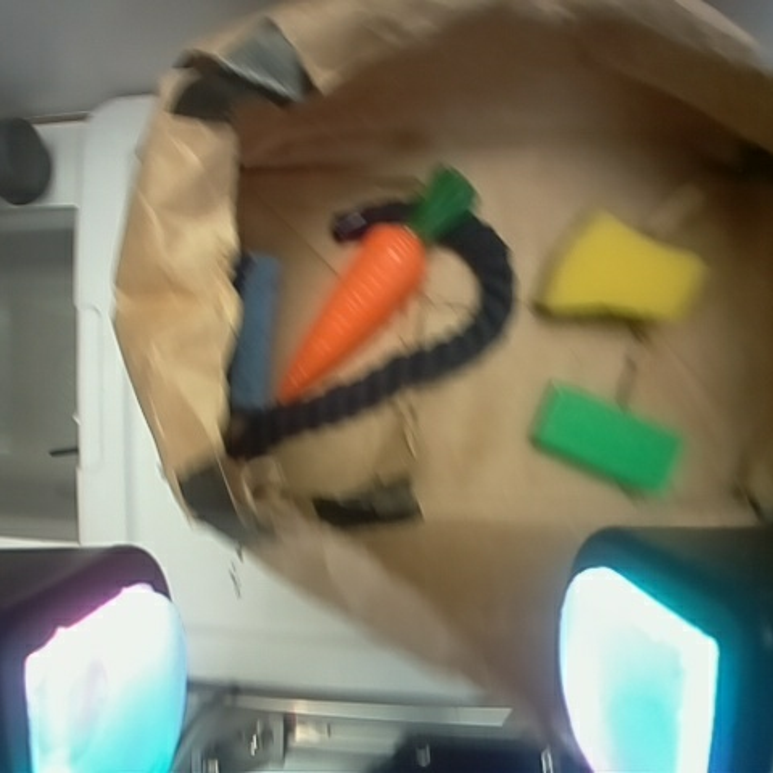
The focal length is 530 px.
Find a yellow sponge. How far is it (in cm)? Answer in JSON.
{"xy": [620, 272], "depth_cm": 21.3}
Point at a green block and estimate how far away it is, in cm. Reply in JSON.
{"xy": [604, 437], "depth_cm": 23.5}
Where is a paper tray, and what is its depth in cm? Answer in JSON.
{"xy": [165, 274], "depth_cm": 15.4}
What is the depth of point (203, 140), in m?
0.142
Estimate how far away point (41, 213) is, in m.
0.289
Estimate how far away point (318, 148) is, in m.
0.249
